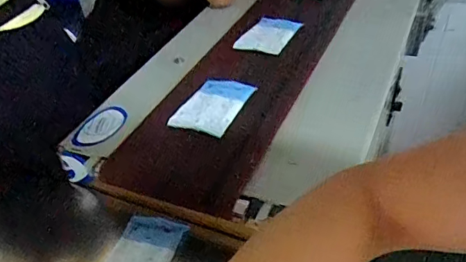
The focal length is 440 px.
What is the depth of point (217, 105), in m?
0.66
